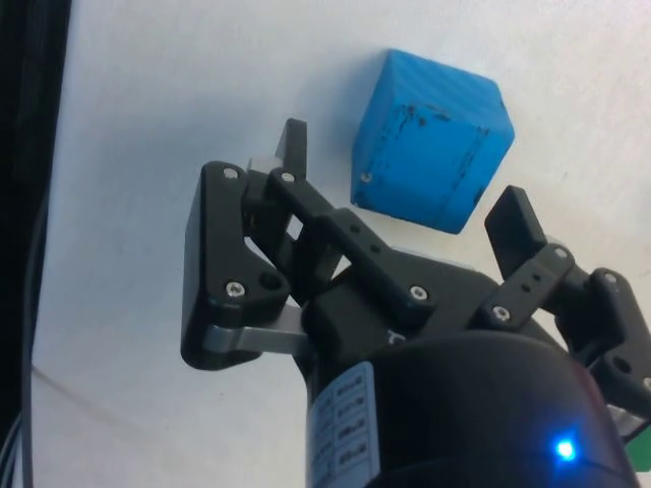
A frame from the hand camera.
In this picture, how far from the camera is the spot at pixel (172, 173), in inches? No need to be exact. 12
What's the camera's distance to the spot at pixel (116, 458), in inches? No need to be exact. 18
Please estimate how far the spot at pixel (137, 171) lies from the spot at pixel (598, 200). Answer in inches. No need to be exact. 9
